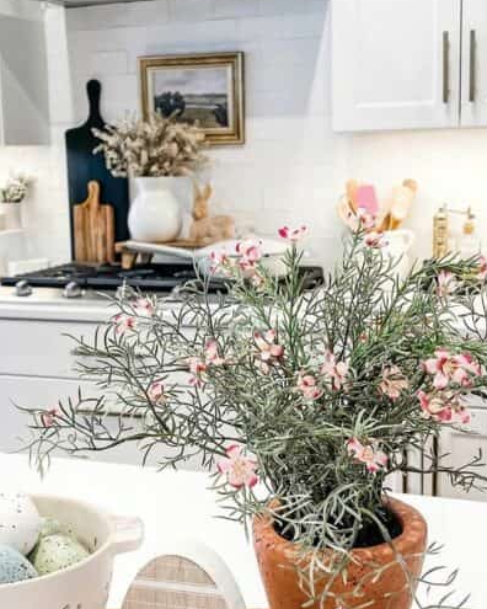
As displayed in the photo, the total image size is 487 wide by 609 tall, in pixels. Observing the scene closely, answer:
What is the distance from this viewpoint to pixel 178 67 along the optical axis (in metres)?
3.26

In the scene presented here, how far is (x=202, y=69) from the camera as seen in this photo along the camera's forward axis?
324cm

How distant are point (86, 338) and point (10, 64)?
1.09 meters

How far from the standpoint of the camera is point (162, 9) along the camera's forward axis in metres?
3.26

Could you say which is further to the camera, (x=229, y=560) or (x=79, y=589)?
(x=229, y=560)

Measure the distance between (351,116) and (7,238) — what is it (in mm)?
1283

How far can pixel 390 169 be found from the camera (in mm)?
3113

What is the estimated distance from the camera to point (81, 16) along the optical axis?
11.0ft

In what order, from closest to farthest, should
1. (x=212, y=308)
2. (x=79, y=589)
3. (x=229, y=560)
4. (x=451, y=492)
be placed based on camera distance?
1. (x=79, y=589)
2. (x=212, y=308)
3. (x=229, y=560)
4. (x=451, y=492)

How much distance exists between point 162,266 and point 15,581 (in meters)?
2.53

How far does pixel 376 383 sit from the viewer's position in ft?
2.39

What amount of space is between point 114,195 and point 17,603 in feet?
9.15

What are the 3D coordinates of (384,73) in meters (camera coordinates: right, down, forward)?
(0.40, -0.65, 2.76)

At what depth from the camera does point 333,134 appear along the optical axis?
10.3ft

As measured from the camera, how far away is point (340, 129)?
2.83 metres

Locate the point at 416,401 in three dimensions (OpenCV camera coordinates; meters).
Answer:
(0.13, 0.07, 0.73)

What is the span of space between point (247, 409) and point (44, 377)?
7.17ft

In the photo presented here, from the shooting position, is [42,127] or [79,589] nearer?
[79,589]

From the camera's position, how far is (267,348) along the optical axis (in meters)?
0.72

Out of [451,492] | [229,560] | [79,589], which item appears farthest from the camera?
[451,492]

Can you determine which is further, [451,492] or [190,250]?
[190,250]

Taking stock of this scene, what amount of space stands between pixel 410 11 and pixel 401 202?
0.59 metres

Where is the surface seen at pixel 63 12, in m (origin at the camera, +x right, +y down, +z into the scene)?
(-0.63, -1.02, 3.39)
